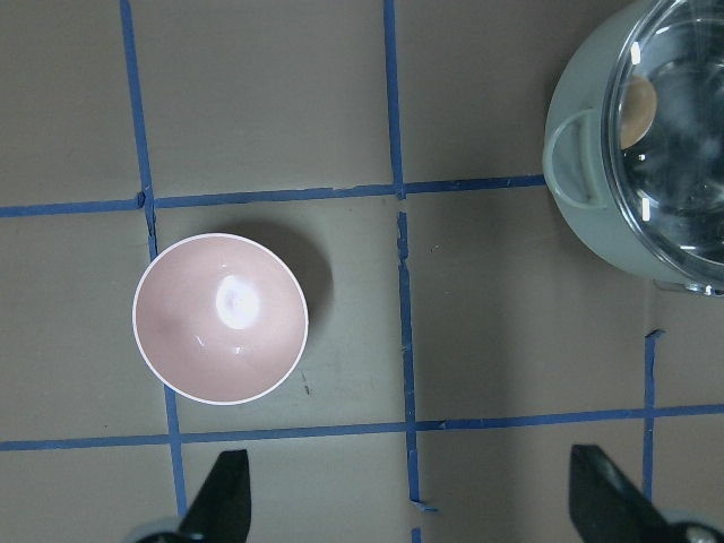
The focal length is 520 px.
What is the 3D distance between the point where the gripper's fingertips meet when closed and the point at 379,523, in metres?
0.430

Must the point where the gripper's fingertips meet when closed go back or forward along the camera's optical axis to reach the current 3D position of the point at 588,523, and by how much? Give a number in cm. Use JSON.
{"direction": "back", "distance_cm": 2.7}

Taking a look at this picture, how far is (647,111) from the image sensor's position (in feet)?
1.359

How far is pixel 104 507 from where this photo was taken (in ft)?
1.768

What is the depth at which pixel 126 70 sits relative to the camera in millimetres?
476

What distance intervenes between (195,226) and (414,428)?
0.958 feet

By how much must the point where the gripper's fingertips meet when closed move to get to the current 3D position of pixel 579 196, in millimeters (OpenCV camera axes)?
(147, -114, 230)

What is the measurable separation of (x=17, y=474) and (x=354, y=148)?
47.7cm

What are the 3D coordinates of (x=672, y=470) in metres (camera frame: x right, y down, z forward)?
(0.311, 0.203, 0.531)

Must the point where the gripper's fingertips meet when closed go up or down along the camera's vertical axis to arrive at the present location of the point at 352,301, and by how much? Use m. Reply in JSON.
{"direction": "up", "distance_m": 0.028}

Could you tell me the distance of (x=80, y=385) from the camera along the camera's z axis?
0.520m

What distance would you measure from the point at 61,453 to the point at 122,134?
1.072 feet

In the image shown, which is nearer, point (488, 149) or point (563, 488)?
point (488, 149)

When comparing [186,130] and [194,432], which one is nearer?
[186,130]

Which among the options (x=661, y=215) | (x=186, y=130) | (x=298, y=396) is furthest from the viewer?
(x=298, y=396)

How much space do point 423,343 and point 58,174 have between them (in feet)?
1.253

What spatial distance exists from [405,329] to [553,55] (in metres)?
0.287

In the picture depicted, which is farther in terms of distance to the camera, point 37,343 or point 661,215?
point 37,343

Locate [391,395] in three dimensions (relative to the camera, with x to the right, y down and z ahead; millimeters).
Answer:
(25, 124, 521)

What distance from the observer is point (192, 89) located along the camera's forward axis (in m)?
0.479

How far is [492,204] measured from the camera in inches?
19.41

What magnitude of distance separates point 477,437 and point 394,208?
24.4 centimetres

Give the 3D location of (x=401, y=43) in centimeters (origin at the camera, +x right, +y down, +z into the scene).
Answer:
(3.1, -20.5, 47.2)

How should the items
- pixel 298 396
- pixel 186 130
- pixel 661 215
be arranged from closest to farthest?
pixel 661 215, pixel 186 130, pixel 298 396

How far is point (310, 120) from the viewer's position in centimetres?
48.2

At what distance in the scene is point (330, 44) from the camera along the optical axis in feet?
1.551

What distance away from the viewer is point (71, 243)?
49.9 cm
